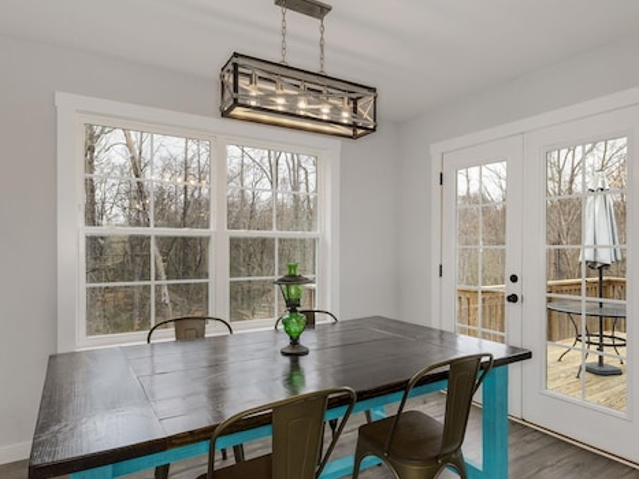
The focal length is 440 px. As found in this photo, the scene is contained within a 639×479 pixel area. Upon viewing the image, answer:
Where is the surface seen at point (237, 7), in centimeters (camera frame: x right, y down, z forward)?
(-43, -123, 239)

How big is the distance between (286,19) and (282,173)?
142 centimetres

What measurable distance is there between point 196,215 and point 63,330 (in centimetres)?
115

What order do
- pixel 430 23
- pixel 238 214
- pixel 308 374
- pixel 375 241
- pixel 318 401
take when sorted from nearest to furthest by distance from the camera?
pixel 318 401, pixel 308 374, pixel 430 23, pixel 238 214, pixel 375 241

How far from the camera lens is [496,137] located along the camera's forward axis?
11.0 feet

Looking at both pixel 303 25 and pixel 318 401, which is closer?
pixel 318 401

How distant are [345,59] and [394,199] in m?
1.65

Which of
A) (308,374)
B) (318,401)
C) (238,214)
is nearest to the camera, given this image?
(318,401)

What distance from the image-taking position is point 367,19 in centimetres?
246

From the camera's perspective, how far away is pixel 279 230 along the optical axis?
3719 mm

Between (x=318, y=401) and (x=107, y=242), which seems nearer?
(x=318, y=401)

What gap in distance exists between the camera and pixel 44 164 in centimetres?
287

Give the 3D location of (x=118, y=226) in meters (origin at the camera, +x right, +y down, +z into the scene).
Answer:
(-1.39, -0.09, 3.14)

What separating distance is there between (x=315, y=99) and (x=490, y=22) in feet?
4.17

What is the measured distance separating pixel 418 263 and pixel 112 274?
2548 millimetres

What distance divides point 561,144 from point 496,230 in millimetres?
795

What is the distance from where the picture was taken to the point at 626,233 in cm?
255

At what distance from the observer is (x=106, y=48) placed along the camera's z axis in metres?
2.92

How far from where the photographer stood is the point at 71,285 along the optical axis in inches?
114

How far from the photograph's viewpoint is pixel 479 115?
350 centimetres

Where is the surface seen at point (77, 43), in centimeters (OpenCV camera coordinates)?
(-149, -121, 286)

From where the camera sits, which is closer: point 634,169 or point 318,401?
point 318,401

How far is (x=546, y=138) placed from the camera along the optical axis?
300 centimetres
